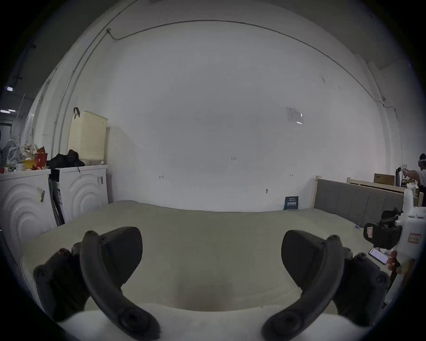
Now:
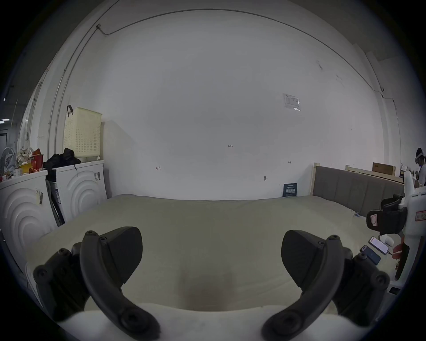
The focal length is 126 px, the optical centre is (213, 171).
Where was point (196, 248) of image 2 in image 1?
[196, 258]
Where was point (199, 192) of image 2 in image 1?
[201, 203]
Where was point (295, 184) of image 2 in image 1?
[297, 197]
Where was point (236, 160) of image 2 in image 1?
[238, 173]
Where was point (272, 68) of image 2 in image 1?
[276, 82]
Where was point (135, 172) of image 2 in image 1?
[137, 179]
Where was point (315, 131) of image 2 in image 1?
[318, 144]
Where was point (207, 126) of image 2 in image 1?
[211, 138]
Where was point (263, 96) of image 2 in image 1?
[267, 110]
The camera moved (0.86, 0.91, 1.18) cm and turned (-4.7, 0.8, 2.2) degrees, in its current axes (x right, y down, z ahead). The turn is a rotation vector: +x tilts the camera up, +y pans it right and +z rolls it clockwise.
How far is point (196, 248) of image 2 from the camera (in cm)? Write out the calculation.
Same point in image 1: (196, 258)
Lens distortion: too large to triangulate
Estimated depth ≈ 45.9 cm
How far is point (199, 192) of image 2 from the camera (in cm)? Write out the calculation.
Same point in image 1: (201, 203)
Lens distortion: small
Corrected for the turn = (201, 203) rotated by (4.7, -0.8, -2.2) degrees = (200, 193)
Shift in x = 200 - 199 = 1 px, too small to triangulate
Estimated depth ≈ 109.3 cm
